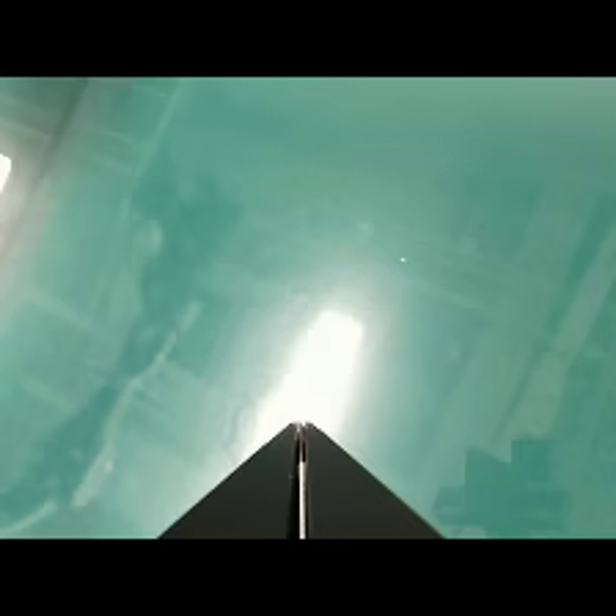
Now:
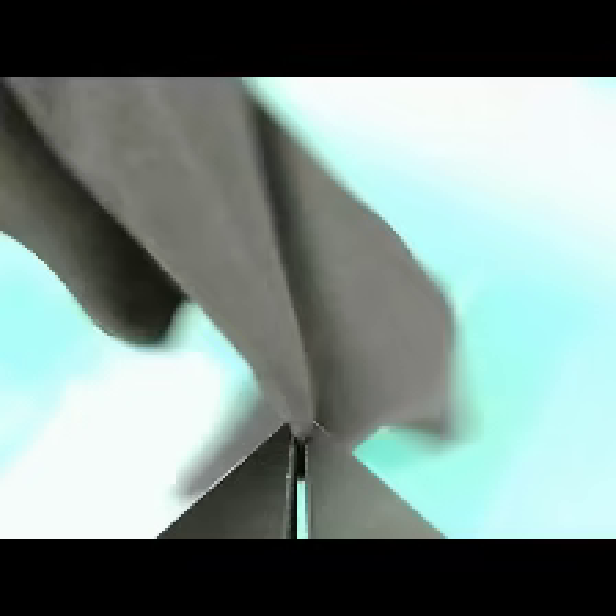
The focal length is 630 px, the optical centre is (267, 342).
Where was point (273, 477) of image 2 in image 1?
on the gripper
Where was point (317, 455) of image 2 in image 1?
on the gripper
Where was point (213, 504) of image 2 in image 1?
on the gripper
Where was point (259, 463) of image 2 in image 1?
on the gripper
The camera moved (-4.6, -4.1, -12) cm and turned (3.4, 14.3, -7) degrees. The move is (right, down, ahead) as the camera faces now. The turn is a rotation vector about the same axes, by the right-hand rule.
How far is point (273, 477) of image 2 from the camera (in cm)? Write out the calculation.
Match in image 1: it moves with the camera, so can't triangulate
Depth ≈ 13.0 cm
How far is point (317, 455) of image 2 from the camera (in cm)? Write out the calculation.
Match in image 1: it moves with the camera, so can't triangulate
Depth ≈ 14.1 cm
